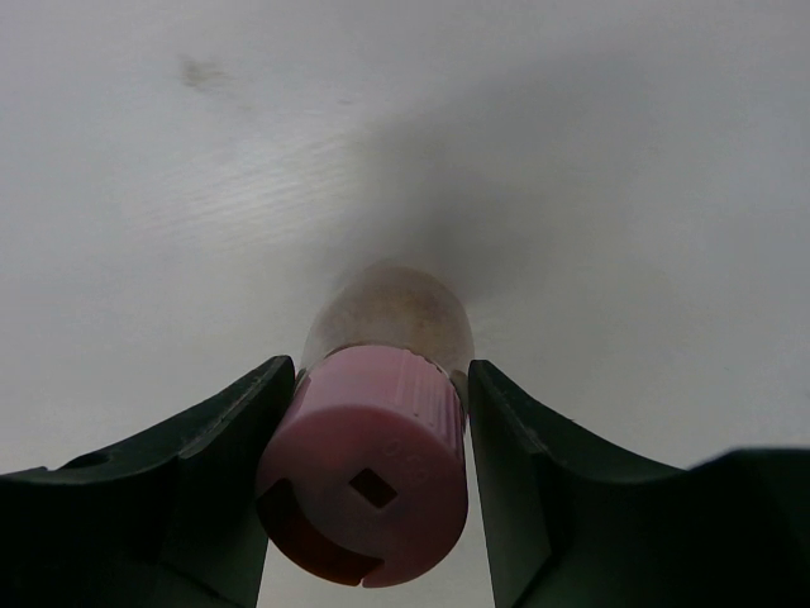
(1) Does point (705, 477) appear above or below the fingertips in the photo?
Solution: Below.
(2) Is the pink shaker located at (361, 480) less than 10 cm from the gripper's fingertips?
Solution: Yes.
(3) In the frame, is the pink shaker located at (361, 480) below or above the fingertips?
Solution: Below.
